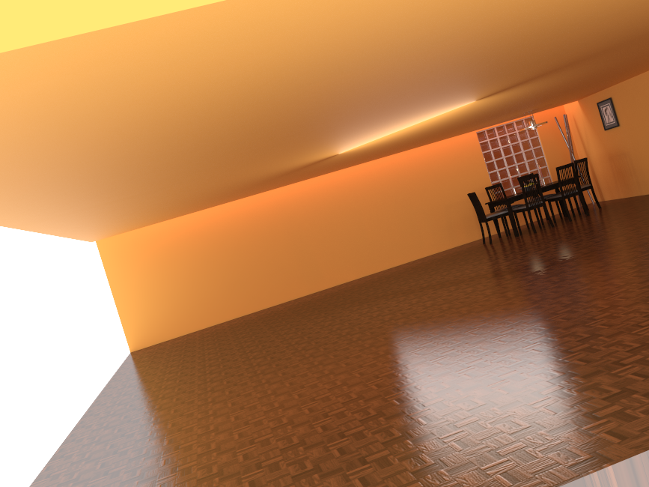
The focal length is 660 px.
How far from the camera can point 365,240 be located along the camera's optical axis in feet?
34.9

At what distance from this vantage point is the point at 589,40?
4821 mm

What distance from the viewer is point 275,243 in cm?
1039

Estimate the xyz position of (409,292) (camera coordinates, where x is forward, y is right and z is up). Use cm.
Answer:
(733, 94, -54)

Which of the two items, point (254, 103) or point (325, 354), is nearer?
point (254, 103)

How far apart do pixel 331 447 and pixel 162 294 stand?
24.2 ft

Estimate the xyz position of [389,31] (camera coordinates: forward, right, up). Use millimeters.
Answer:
(2854, 280, 913)

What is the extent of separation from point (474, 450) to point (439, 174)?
8668 mm

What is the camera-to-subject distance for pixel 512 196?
382 inches

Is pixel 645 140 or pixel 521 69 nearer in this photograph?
pixel 521 69

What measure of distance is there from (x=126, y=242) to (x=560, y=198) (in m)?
6.42

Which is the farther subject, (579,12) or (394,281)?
(394,281)

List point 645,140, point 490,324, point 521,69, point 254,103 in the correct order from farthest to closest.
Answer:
point 645,140 > point 521,69 > point 490,324 > point 254,103

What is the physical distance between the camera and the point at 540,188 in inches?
373

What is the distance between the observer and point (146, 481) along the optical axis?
3428 millimetres

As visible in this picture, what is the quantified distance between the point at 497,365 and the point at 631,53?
14.3 ft

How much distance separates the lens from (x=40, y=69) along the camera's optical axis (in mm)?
2037

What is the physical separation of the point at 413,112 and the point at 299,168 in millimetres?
2315

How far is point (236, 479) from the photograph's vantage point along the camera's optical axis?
3.05 m

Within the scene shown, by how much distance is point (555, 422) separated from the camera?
2596mm

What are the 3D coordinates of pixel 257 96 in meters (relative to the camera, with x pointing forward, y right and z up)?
(3.33, -0.34, 0.74)

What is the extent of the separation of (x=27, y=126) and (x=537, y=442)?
231 cm

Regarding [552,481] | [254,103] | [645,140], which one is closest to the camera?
[552,481]
